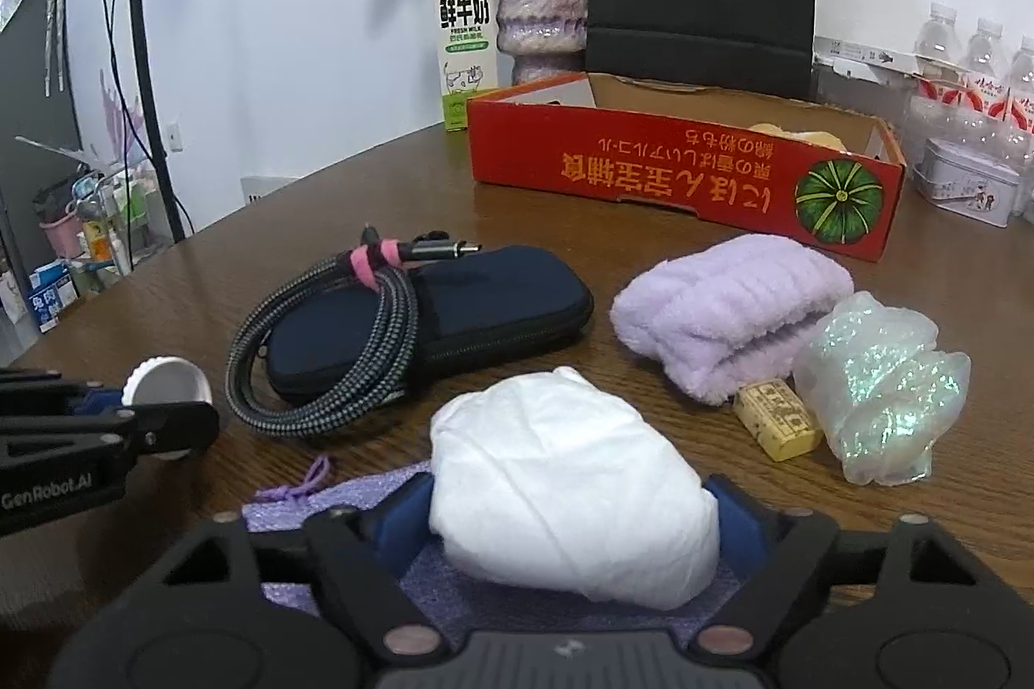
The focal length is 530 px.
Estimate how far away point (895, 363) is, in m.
0.146
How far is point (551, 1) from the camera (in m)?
0.504
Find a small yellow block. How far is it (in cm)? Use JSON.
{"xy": [771, 411], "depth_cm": 17.9}
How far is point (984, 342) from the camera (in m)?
0.237
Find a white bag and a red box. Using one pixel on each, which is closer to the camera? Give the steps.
White bag: at (560, 490), depth ~ 11.6 cm
Red box: at (599, 137), depth ~ 34.7 cm
Compare the depths: 11.6 < 34.7
Answer: white bag
